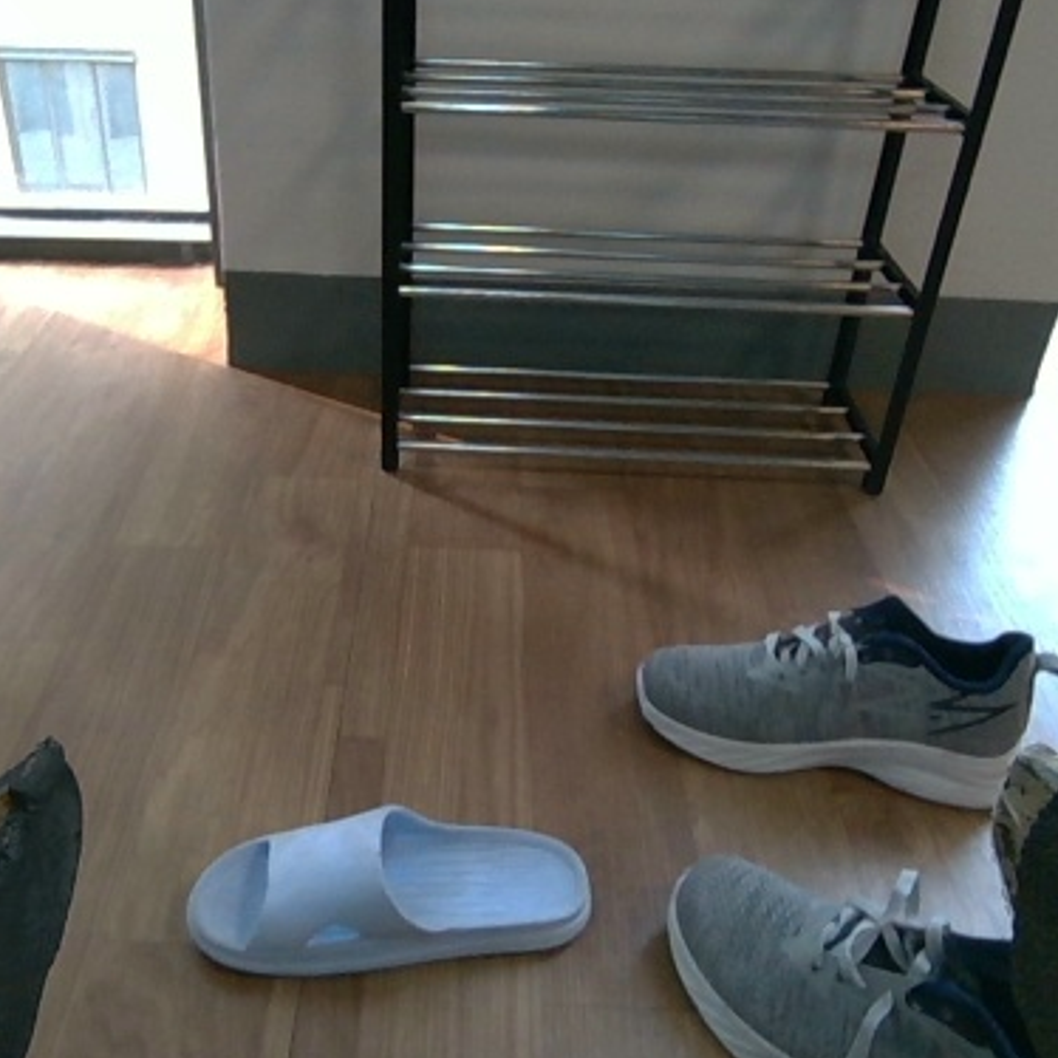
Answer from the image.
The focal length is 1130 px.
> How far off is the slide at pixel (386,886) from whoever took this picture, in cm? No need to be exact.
62 cm
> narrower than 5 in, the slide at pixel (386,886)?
yes
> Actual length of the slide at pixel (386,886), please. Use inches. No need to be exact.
9 in
